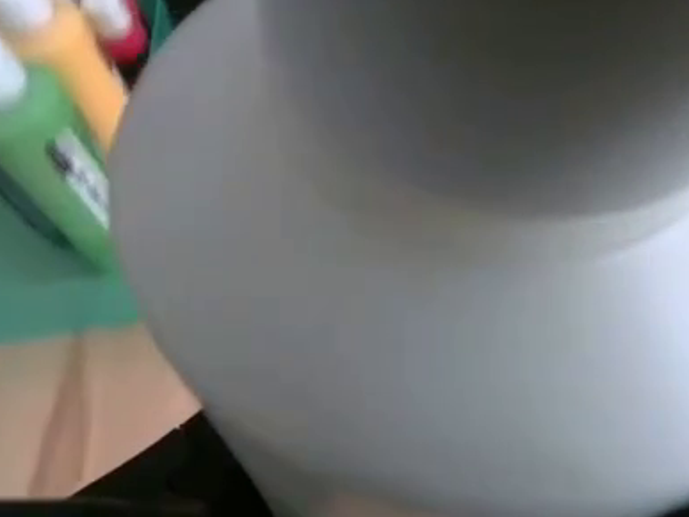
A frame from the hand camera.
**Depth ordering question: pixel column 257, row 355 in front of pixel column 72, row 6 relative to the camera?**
Yep.

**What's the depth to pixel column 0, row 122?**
26.5 centimeters.

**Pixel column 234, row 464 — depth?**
6.6 centimeters.

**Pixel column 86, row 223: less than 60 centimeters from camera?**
Yep.

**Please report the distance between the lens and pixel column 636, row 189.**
4.3 centimeters.

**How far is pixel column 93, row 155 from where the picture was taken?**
30.5 centimeters.

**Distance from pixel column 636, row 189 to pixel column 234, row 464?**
5.1 centimeters.

